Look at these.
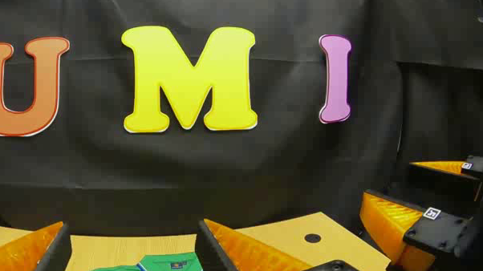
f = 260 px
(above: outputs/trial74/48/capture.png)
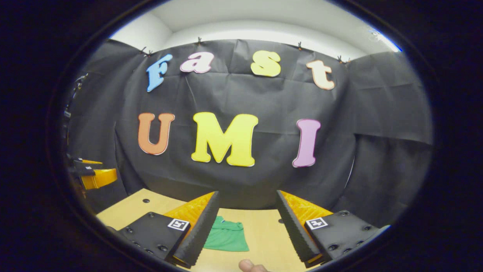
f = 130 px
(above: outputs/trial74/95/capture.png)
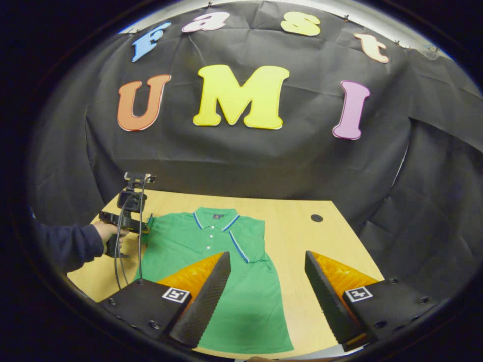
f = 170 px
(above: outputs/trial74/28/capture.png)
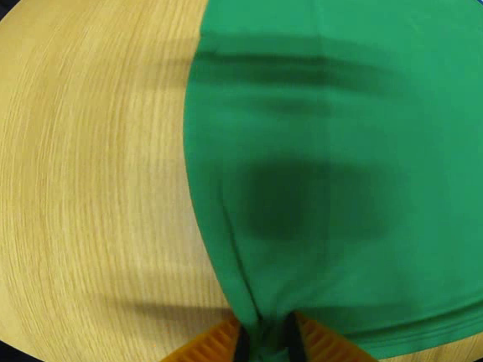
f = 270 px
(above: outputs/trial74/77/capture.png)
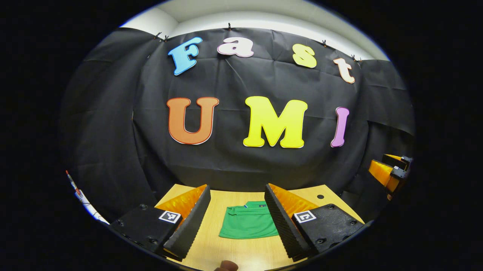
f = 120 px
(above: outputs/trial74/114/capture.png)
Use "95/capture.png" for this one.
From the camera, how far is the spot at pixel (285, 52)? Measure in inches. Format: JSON {"value_in": 27}
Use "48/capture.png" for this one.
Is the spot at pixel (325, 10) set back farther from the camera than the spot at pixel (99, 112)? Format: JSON {"value": true}
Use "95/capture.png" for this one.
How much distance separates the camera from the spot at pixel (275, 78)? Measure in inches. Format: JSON {"value_in": 27}
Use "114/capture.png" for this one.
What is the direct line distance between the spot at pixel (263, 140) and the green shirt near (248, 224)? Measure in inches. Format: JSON {"value_in": 19}
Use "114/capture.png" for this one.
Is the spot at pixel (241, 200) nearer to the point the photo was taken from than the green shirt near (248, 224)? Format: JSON {"value": false}
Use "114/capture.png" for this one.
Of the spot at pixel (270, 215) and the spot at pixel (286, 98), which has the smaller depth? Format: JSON {"value": "spot at pixel (270, 215)"}
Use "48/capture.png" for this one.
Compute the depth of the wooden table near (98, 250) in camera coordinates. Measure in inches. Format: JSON {"value_in": 20}
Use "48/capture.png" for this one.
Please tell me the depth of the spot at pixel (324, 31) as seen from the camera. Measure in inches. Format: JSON {"value_in": 28}
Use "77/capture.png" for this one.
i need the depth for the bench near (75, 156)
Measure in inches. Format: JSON {"value_in": 6}
